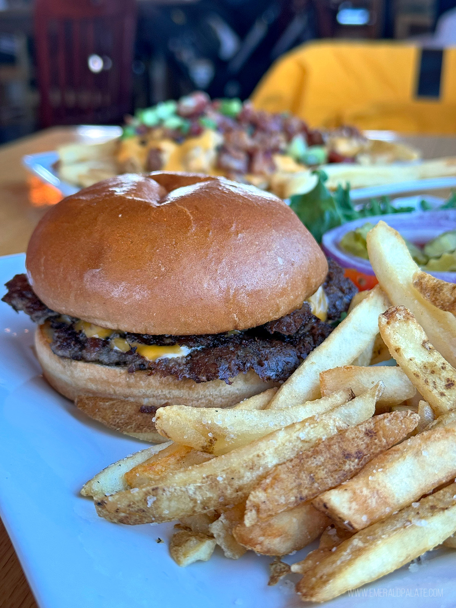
Input: The french fry seen at column 226, row 470 vs the bottom bun seen at column 140, row 385, which is nearer the lens?
Output: french fry
Input: Camera distance of the top bun seen at column 174, row 257? Use cm. Number only.
Output: 32.1
Input: Find the distance between the spot at column 224, row 277 and the camera. Use cm. Number only.
Output: 32.2
Input: closest to cam between the spot at column 102, row 306 and the spot at column 437, row 222?
Output: spot at column 102, row 306
Input: Estimate, in the real 3D scene, the distance from the french fry seen at column 226, row 470 to the bottom bun seen at column 140, row 385. Use cm. Number only.
Output: 7.9
Input: How far into the scene is the spot at column 96, row 438, counting from the camera? Use cm. Number only.
Output: 32.6
